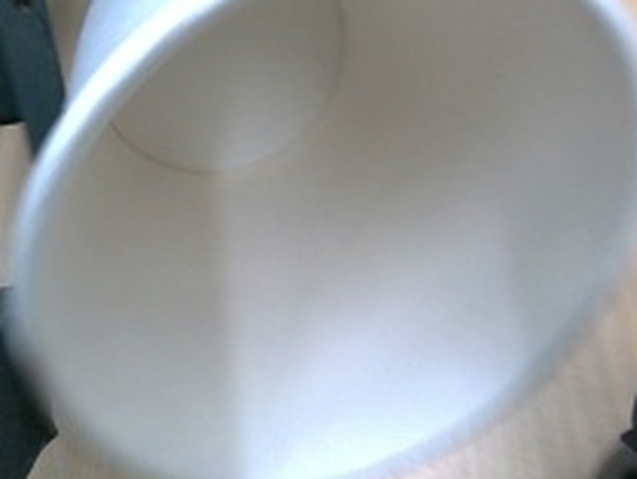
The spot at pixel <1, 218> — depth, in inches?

Around 9.3 in

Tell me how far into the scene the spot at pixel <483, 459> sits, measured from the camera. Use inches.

Around 8.3 in

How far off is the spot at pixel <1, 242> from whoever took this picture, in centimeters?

Around 23.1 cm

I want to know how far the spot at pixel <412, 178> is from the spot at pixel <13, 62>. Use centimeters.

Around 7.6 cm

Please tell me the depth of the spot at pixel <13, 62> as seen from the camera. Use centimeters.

Around 11.4 cm

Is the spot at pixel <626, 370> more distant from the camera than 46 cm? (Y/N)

N

